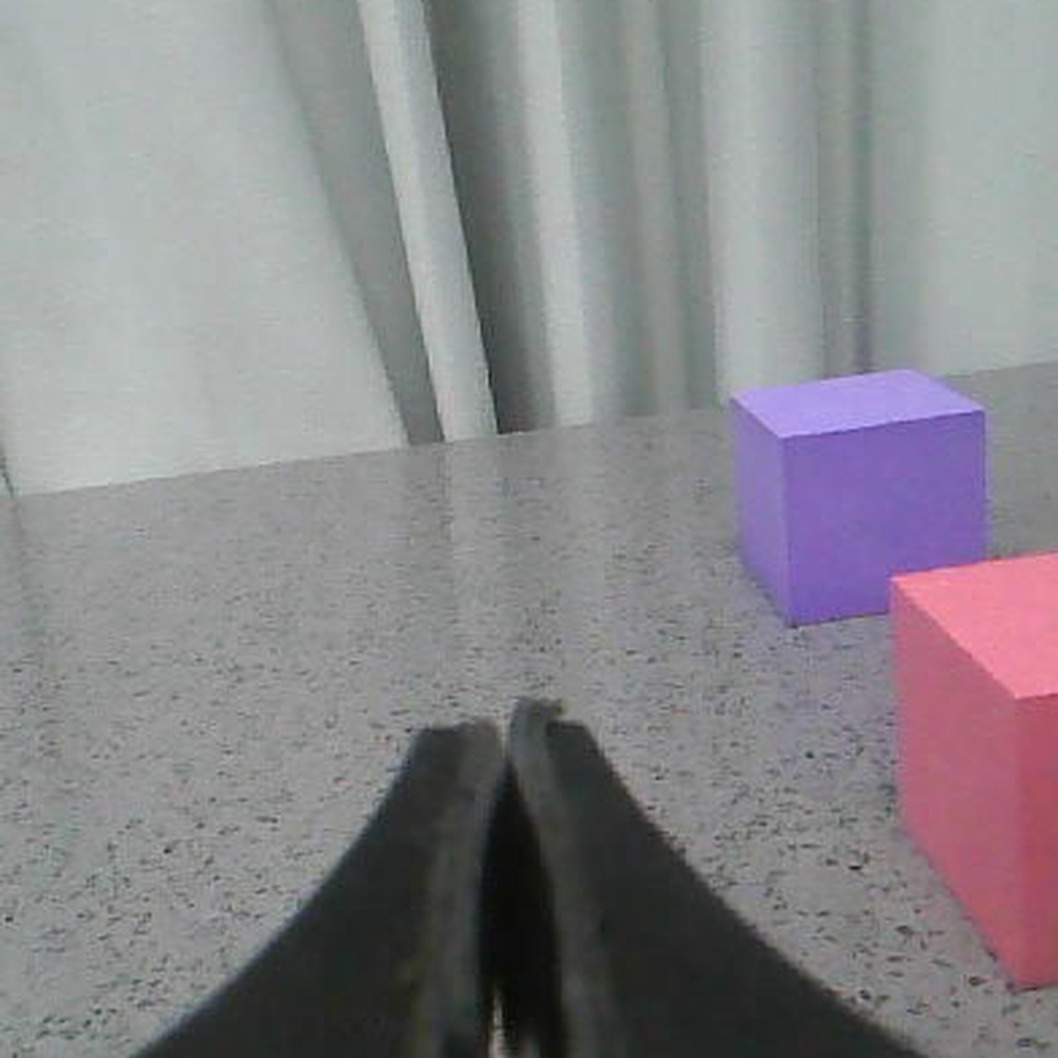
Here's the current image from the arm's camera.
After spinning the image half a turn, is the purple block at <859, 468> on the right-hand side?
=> No
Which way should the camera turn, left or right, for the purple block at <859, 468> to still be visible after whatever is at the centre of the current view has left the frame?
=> Right
